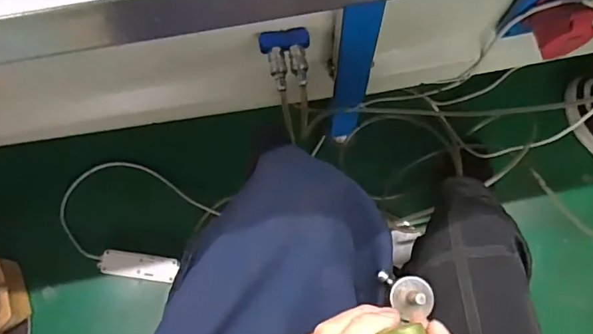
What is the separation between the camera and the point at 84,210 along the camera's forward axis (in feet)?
3.372

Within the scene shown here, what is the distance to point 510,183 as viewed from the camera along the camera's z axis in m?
0.909

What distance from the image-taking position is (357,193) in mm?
484

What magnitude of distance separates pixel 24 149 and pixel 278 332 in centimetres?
88.8

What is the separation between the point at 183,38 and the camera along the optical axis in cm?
69.9

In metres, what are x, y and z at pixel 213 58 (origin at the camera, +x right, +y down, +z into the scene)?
(-0.127, -0.167, 0.736)

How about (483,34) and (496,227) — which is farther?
(483,34)

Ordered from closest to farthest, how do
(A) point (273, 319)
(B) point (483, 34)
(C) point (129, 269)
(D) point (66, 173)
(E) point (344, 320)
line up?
(E) point (344, 320)
(A) point (273, 319)
(B) point (483, 34)
(C) point (129, 269)
(D) point (66, 173)

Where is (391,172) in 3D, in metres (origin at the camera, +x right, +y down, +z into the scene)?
(0.189, 0.011, 0.956)

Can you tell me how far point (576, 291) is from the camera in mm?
995

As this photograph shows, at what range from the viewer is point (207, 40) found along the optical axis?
710 mm

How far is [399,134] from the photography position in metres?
0.938

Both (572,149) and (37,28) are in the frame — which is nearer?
(37,28)

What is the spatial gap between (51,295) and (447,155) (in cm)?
80.7

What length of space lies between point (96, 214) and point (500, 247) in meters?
0.868

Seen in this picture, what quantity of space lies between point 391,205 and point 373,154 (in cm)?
11.0

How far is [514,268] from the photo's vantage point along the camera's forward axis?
45.4cm

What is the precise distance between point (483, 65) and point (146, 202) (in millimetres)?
795

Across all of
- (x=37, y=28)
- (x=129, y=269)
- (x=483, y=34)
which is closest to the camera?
(x=37, y=28)

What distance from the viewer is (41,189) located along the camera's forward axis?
1.093m

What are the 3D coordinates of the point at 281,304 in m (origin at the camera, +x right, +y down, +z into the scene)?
(-0.012, 0.112, 0.395)

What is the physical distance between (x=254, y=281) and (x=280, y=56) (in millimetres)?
338

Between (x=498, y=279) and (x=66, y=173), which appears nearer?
(x=498, y=279)
